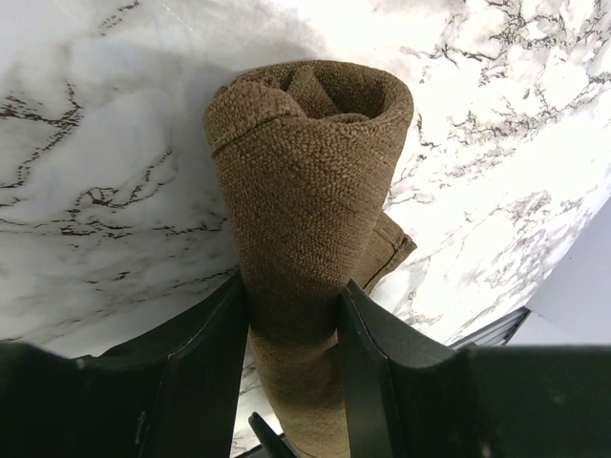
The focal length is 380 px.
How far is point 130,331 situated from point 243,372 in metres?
0.082

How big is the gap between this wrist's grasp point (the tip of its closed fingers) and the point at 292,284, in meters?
0.035

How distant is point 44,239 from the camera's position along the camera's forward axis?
0.095 metres

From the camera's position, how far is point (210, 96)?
0.329 feet

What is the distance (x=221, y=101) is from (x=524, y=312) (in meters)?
0.776

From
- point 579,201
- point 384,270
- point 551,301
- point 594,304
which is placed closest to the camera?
point 384,270

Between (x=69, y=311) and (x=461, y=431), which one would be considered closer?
(x=461, y=431)

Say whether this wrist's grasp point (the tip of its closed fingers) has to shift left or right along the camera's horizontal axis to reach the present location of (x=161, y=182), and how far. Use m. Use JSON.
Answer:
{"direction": "left", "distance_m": 0.035}

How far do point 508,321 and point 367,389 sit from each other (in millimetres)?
692

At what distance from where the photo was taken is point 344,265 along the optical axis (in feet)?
0.378

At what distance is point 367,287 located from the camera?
21.3 cm

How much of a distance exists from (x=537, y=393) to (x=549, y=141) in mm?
301

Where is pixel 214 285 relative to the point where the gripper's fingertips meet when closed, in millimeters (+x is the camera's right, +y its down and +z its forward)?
(-30, 1, -5)

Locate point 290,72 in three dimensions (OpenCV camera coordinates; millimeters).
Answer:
(-5, -45, 105)

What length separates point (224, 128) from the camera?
0.086 meters

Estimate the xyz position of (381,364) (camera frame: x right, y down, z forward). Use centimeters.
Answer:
(1.2, 2.2, 6.3)

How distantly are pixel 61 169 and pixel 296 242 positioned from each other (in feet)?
0.197

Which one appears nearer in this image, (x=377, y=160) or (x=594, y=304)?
(x=377, y=160)

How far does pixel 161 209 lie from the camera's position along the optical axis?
0.111m

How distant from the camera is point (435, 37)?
5.50 inches

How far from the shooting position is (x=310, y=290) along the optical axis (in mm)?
117

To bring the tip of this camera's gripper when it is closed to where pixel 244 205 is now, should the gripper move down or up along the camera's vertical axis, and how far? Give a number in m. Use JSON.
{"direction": "up", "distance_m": 0.026}

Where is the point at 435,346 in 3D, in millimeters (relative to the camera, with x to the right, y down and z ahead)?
(26, 23, 76)

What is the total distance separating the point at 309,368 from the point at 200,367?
84mm

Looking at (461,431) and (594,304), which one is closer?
(461,431)

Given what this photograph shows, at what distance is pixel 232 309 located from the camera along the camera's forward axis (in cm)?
11.0

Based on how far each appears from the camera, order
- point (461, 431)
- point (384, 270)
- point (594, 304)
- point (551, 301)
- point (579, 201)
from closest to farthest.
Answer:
point (461, 431) → point (384, 270) → point (579, 201) → point (594, 304) → point (551, 301)
